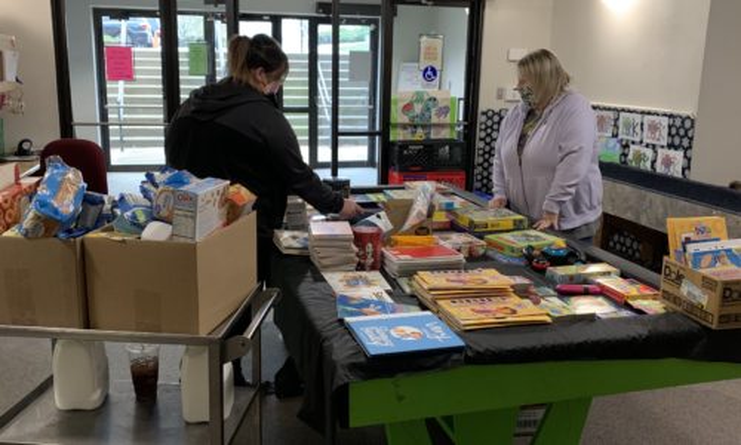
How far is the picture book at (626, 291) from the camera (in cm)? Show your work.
Edge pixels: (593, 282), (659, 293)
True size ≈ 20.6 cm
Apparent size = √((659 − 593)² + (293 − 282)²) = 67 px
Focal length ≈ 670 px
Distance = focal length × true size / apparent size = 670 × 20.6 / 67 = 206.0 cm
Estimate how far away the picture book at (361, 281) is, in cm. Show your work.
Edge pixels: (326, 282), (386, 280)
True size ≈ 18.8 cm
Apparent size = √((386 − 326)² + (282 − 280)²) = 60 px
Distance = focal length × true size / apparent size = 670 × 18.8 / 60 = 209.9 cm
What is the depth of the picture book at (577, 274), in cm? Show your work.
Edge pixels: (545, 276), (619, 270)
True size ≈ 24.2 cm
Apparent size = √((619 − 545)² + (276 − 270)²) = 74 px
Distance = focal length × true size / apparent size = 670 × 24.2 / 74 = 219.1 cm
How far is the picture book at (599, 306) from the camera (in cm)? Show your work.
Edge pixels: (563, 300), (635, 313)
True size ≈ 20.9 cm
Apparent size = √((635 − 563)² + (313 − 300)²) = 73 px
Distance = focal length × true size / apparent size = 670 × 20.9 / 73 = 191.8 cm
